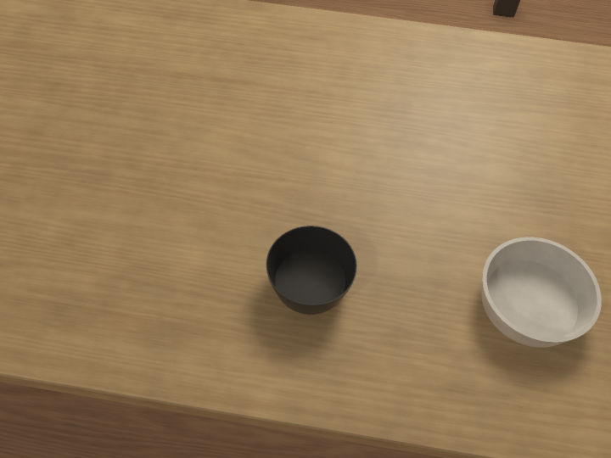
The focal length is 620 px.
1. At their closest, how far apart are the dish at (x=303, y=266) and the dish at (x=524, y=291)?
roughly 15.2 centimeters
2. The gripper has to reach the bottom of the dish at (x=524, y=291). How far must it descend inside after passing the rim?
roughly 3.6 centimeters
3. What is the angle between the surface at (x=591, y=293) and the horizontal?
roughly 77 degrees
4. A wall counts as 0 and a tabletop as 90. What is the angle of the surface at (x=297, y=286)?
roughly 90 degrees
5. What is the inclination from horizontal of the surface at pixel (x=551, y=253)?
roughly 77 degrees
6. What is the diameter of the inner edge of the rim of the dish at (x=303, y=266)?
roughly 10.6 centimeters
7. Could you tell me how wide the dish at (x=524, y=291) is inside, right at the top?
roughly 13.0 centimeters
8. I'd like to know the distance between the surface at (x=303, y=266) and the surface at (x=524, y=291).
roughly 27.9 centimeters
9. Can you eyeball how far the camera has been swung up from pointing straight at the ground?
roughly 33 degrees
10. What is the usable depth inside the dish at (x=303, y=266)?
roughly 4.3 centimeters
